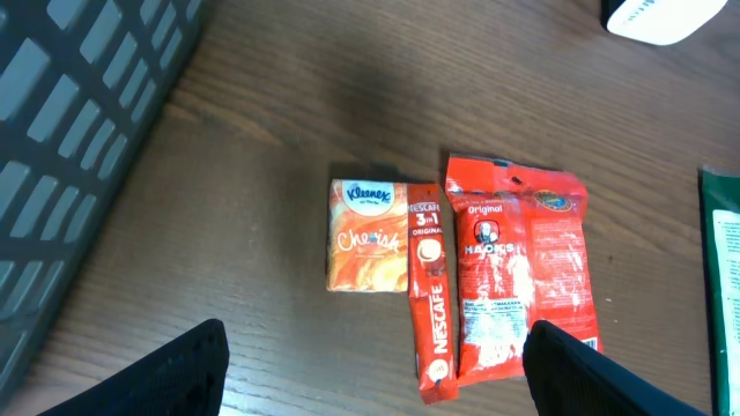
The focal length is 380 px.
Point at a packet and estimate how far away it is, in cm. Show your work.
Pixel: (517, 202)
Edges: (458, 270), (586, 262)
Apparent size = √((586 - 458)² + (270 - 262)²) = 128 px
True size ≈ 9.1 cm
Depth = focal length × true size / apparent size = 380 × 9.1 / 128 = 27.0 cm
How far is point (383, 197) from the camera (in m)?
0.254
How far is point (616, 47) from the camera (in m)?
0.368
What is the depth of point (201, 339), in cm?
8.6
